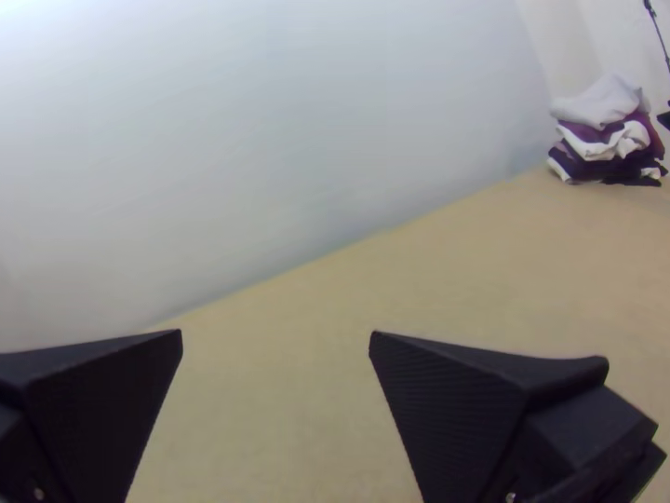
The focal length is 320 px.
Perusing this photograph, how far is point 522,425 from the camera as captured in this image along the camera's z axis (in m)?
0.045

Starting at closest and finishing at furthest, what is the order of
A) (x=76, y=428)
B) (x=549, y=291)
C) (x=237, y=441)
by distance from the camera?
(x=76, y=428), (x=237, y=441), (x=549, y=291)

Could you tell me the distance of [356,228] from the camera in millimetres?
659

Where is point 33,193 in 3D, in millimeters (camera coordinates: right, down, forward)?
(-537, -114, 384)

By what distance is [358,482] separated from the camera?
0.557ft

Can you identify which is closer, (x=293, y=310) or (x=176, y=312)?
(x=293, y=310)

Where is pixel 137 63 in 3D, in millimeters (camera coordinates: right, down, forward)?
(-337, -348, 424)

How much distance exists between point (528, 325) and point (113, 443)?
1.037ft

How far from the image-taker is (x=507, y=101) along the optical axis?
80.3 centimetres

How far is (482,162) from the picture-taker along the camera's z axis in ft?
2.570

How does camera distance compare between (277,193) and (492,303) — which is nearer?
(492,303)

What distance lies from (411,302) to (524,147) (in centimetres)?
82.4

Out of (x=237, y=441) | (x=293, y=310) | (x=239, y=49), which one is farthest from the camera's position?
(x=239, y=49)

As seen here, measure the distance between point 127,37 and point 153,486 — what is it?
0.678m

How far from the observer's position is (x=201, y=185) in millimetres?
520

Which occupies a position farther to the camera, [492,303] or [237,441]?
[492,303]

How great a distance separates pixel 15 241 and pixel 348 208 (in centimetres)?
67.7

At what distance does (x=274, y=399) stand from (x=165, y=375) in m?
0.206

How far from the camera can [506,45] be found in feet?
2.554

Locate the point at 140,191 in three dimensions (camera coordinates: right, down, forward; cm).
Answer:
(-33.1, -10.8, 47.6)

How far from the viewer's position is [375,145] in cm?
64.3

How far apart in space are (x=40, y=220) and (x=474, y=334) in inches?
27.01

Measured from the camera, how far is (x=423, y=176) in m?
0.707
